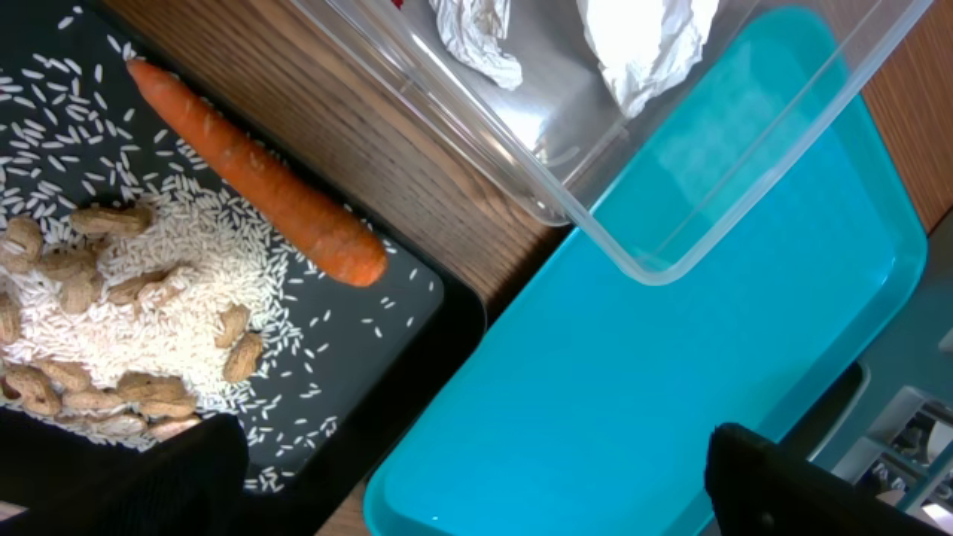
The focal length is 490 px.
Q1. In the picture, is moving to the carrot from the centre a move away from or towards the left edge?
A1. towards

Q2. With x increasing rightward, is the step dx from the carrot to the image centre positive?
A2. yes

